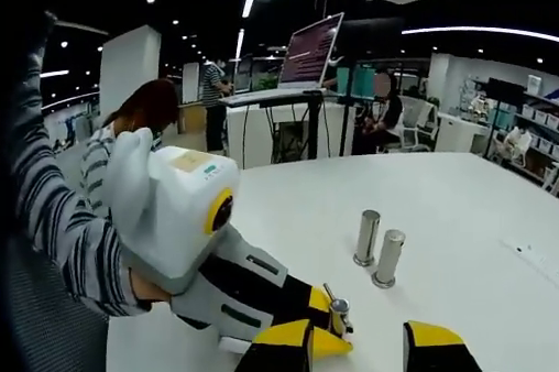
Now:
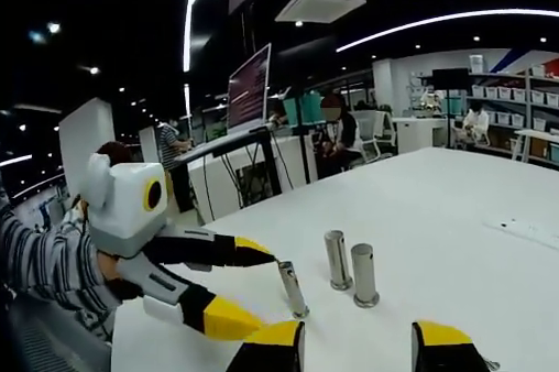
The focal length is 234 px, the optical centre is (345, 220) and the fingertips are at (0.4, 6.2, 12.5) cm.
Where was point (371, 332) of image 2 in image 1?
[383, 313]
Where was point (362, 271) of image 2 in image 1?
[389, 254]
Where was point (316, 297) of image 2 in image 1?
[336, 266]
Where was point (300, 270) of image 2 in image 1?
[327, 237]
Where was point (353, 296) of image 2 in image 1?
[372, 274]
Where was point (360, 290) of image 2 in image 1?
[381, 271]
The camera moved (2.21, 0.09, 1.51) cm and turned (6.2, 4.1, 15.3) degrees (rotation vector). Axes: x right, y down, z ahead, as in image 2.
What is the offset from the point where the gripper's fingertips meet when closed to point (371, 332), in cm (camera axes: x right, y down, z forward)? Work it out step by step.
Match in image 1: (383, 313)
Lens distortion: small
Corrected for the turn = (383, 313) rotated by (-6.2, -4.1, -15.3) degrees = (395, 330)
Disparity in x = 395 − 371 = 24 px
Pixels from centre = 395 − 345 = 50 px
Depth = (focal length × move right − pixels from centre × move ahead) ÷ disparity = (234 × 2.21 − 50 × 1.51) ÷ 24 = (517.14 − 75.5) ÷ 24 = 441.64 ÷ 24 = 18.4 cm
Right of the camera ≈ 2.2 cm
Down from the camera ≈ 9.6 cm
Offset = (right, down, depth) − fingertips = (2.2, 9.6, 18.4) − (0.4, 6.2, 12.5) = (1.8, 3.4, 5.9) cm
Between the fingers? no
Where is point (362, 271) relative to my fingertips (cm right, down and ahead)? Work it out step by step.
Match in image 1: (389, 254)
Lens distortion: small
Corrected for the turn = (389, 254) rotated by (-6.2, -4.1, -15.3) degrees = (384, 269)
Disparity in x = 384 − 362 = 22 px
Pixels from centre = 384 − 345 = 39 px
Depth = (focal length × move right − pixels from centre × move ahead) ÷ disparity = (234 × 2.21 − 39 × 1.51) ÷ 22 = (517.14 − 58.89) ÷ 22 = 458.25 ÷ 22 = 20.8 cm
Right of the camera = (x − centre x) × depth ÷ focal length = (362 − 345) × 20.8 ÷ 234 = 1.5 cm
Down from the camera = (y − centre y) × depth ÷ focal length = (271 − 220) × 20.8 ÷ 234 = 4.5 cm
Offset = (right, down, depth) − fingertips = (1.5, 4.5, 20.8) − (0.4, 6.2, 12.5) = (1.1, -1.7, 8.3) cm
Between the fingers? no
